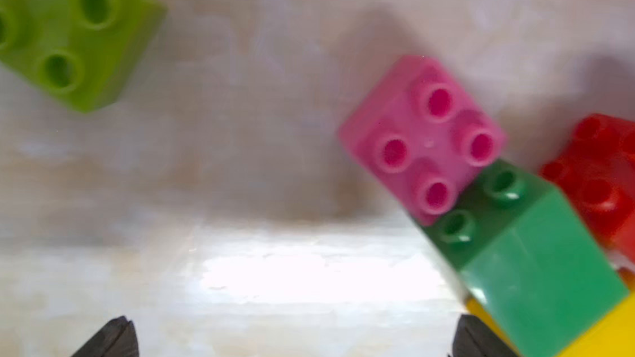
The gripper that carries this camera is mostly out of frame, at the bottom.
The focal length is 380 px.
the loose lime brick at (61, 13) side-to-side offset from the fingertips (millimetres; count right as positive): -51
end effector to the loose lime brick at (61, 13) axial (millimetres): 25
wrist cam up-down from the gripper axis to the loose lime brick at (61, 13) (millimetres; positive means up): 71
